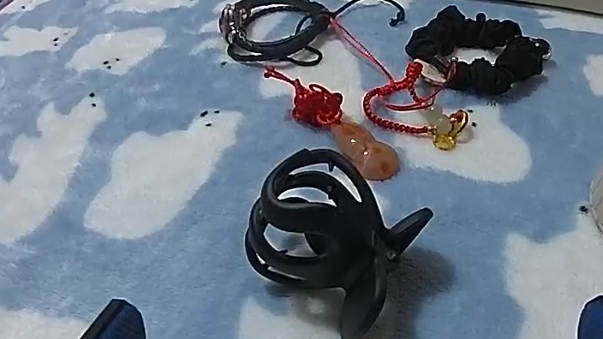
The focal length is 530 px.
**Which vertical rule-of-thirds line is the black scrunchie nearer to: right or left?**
right

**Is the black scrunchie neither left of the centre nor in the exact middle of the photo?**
yes

